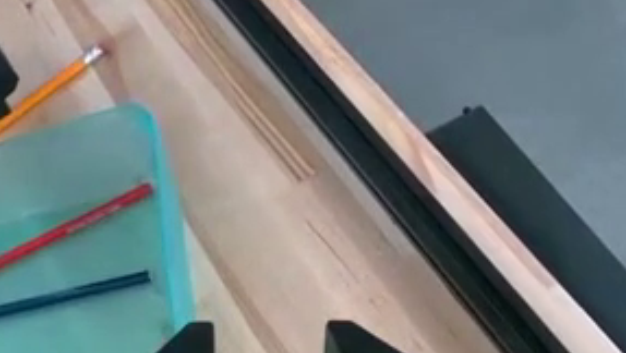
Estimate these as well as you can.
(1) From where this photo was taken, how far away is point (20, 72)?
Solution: 0.498 m
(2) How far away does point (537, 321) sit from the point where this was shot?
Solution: 0.348 m
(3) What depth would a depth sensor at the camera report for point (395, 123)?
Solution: 0.422 m
